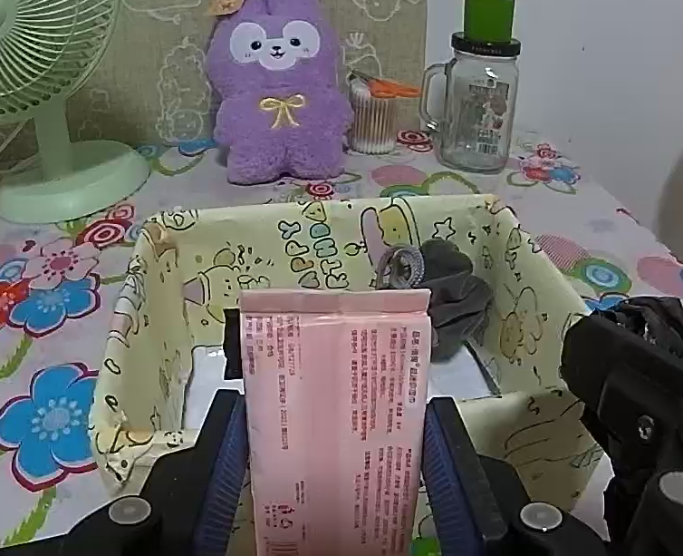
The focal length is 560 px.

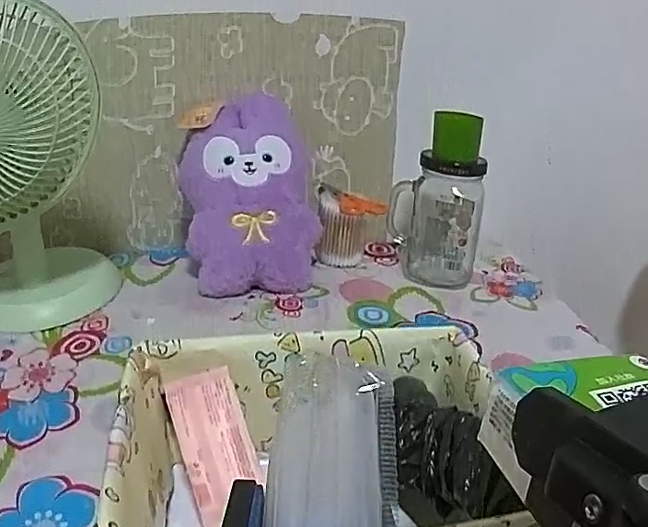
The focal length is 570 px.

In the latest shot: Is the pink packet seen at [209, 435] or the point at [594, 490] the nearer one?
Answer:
the point at [594, 490]
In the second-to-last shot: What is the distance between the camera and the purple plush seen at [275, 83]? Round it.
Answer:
20 in
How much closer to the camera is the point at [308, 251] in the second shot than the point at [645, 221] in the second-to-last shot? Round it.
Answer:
10 in
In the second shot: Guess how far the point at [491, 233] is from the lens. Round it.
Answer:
30 in
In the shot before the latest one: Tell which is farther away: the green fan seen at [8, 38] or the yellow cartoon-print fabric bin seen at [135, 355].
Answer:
the green fan
